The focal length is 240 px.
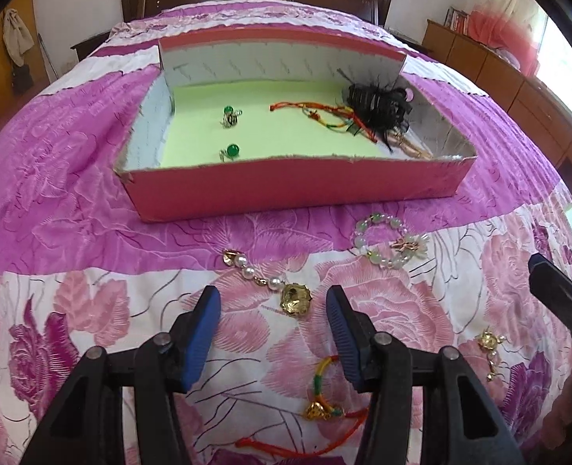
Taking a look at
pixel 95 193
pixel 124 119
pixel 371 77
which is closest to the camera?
pixel 95 193

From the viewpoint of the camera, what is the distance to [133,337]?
0.10 metres

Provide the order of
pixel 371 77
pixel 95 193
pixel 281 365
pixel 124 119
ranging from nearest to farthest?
1. pixel 281 365
2. pixel 95 193
3. pixel 124 119
4. pixel 371 77

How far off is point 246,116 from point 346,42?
0.14 meters

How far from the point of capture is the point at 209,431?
3.26 inches

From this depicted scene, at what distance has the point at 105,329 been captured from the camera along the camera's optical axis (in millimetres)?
98

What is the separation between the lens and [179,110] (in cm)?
21.5

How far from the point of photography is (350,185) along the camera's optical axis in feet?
0.48

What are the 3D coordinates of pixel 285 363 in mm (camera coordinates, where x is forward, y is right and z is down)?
(109, 0, 66)

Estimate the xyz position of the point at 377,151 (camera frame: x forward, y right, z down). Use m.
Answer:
(0.208, 0.087, -0.076)

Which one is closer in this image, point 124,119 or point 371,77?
point 124,119

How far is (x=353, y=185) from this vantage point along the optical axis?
147 millimetres

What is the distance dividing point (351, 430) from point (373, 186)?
0.484ft

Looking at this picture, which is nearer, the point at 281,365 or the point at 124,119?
the point at 281,365

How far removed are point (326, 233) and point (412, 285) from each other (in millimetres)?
68

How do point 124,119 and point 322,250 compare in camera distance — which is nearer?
point 322,250

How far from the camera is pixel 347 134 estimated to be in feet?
0.71

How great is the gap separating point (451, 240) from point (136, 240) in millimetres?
234

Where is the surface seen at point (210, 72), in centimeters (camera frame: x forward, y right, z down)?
(19.9, -7.5, -16.4)

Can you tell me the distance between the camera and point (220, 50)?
0.587 feet

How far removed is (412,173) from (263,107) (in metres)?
0.17

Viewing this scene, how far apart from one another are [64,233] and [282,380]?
0.18m

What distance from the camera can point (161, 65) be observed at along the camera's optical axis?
17.2 cm
